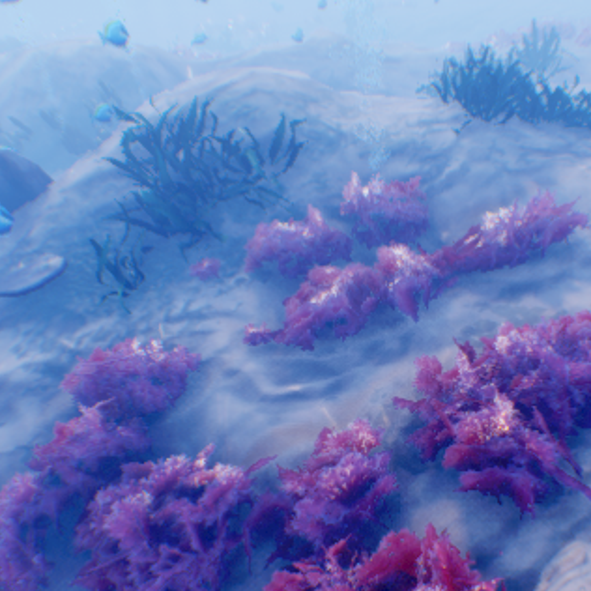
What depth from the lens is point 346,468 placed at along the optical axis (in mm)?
5202

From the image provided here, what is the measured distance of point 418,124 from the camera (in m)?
10.5

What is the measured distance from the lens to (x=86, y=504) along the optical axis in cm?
624

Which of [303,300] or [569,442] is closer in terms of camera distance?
[569,442]

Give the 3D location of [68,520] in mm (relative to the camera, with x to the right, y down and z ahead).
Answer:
(-2355, 2402, 6413)

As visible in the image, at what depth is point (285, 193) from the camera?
30.7 feet

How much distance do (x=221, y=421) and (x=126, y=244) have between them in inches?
159

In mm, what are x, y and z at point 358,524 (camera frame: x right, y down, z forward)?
(561, 2068, 5114)

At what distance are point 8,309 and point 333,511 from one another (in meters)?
6.15

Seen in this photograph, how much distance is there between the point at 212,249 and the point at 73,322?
2.09 m

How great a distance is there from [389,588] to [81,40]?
771 inches

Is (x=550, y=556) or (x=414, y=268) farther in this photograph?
(x=414, y=268)

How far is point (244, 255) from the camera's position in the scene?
889cm

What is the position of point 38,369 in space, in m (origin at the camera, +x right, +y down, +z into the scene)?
(-3.17, 1.00, 8.05)

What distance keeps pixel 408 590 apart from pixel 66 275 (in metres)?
7.06

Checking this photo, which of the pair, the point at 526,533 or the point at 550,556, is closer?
the point at 550,556

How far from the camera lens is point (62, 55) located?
62.4 ft

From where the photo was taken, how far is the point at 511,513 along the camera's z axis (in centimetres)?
442

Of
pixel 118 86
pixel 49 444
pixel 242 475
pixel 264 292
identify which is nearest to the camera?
pixel 242 475

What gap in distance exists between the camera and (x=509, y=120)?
957 cm

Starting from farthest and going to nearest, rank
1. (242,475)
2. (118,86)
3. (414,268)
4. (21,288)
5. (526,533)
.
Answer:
(118,86) > (21,288) > (414,268) > (242,475) > (526,533)

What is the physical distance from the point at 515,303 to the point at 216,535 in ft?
13.7

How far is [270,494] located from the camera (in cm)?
541
